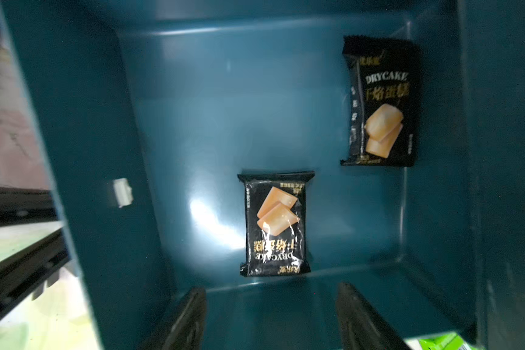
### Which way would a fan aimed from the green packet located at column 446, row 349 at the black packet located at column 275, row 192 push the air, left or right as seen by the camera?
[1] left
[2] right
1

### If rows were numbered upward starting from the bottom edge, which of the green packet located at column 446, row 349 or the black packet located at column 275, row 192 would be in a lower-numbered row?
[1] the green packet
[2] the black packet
1

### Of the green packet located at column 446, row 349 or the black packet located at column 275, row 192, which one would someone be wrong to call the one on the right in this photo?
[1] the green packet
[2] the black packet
2

